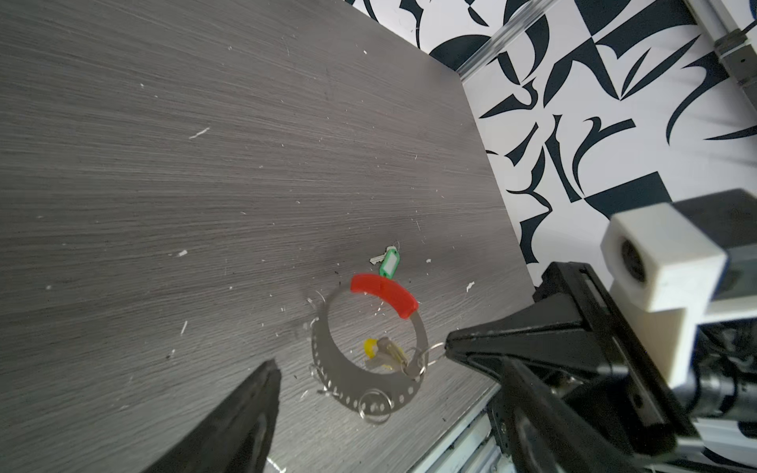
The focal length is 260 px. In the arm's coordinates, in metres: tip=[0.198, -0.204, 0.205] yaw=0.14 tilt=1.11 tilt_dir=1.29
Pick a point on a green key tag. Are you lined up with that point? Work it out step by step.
Green key tag: pixel (390, 263)
Where the gripper would land if lowered vertically: (241, 378)
Gap right in the image ≈ 0.162 m
Gap up in the image ≈ 0.133 m
Image right, in the arm's axes = (cos(yaw), sin(yaw)) = (cos(0.14), sin(0.14)) = (0.990, 0.140)
Image up, in the arm's axes = (-sin(yaw), cos(yaw)) = (-0.140, 0.990)
Move = gap right * image right + gap up * image up = 0.162 * (0.990, 0.140) + 0.133 * (-0.140, 0.990) = (0.142, 0.154) m
Target = tip + move = (0.198, -0.204) + (0.142, 0.154) = (0.340, -0.050) m
Length of the move = sqrt(0.142^2 + 0.154^2) = 0.209 m
Lined up (within 0.02 m)? 0.209 >= 0.02, so no
